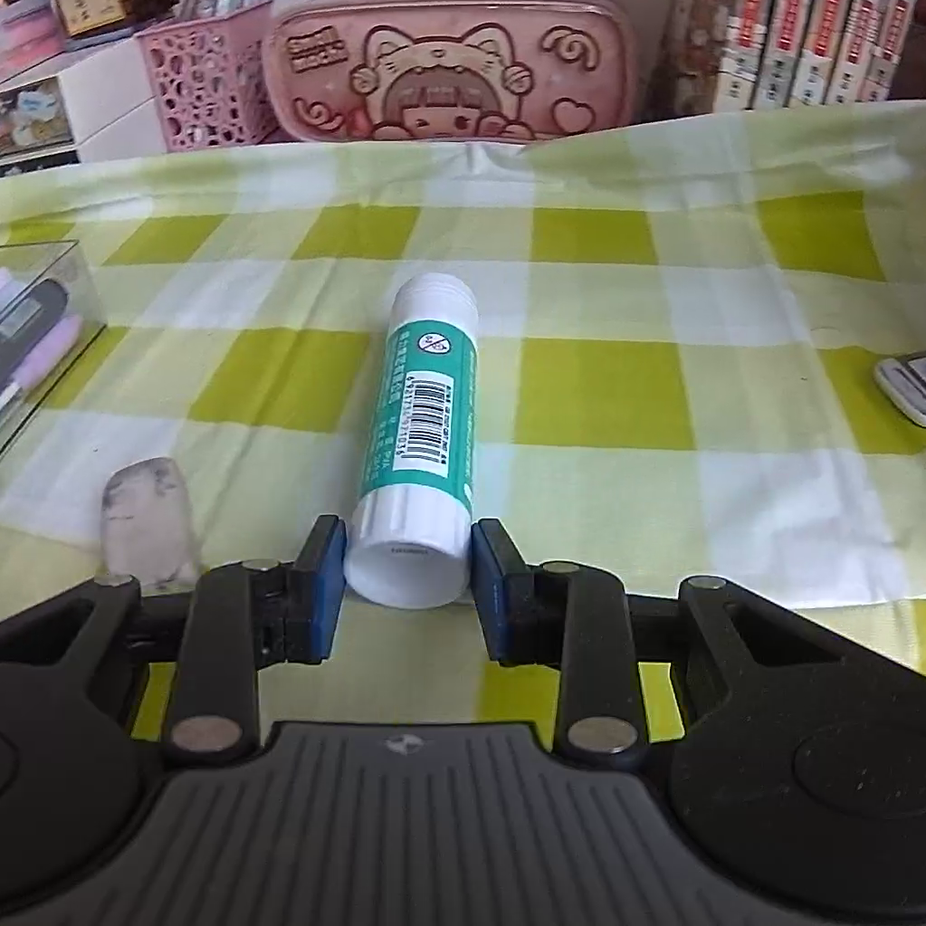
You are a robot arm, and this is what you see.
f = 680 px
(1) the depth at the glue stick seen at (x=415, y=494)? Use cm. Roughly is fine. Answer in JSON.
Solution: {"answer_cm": 14}
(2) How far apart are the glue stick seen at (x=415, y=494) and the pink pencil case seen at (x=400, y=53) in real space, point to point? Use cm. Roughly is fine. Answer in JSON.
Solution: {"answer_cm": 29}
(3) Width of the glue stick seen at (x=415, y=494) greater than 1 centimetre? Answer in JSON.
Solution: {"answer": true}
